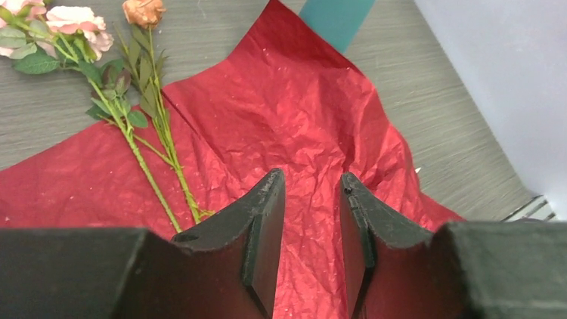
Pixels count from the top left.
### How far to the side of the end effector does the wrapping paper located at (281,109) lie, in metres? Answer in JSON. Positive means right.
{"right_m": -0.050}

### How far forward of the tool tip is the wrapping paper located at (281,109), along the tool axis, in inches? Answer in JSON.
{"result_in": 10.9}

